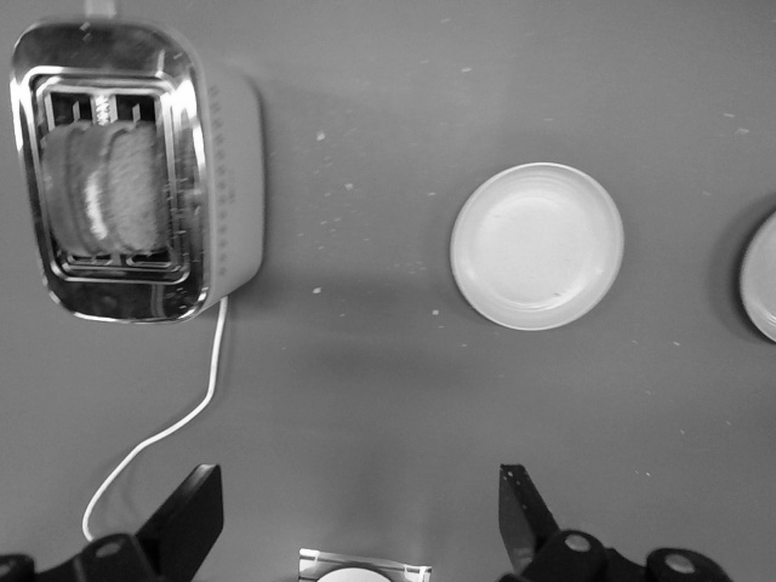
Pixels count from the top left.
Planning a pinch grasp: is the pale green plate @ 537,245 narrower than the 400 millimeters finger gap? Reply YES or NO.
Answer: YES
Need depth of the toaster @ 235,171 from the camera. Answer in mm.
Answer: about 450 millimeters
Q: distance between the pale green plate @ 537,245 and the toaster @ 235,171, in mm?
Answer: about 350 millimeters
